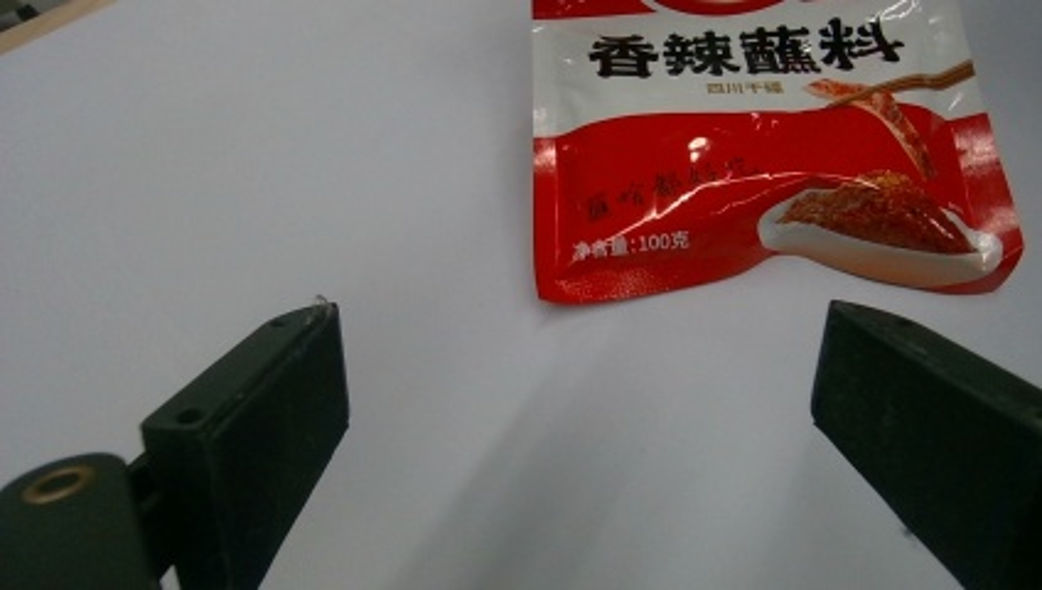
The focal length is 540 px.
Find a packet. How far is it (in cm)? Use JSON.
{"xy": [760, 148], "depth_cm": 18.0}
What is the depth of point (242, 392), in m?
0.067
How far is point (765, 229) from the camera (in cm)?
17.9
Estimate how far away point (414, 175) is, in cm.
22.0
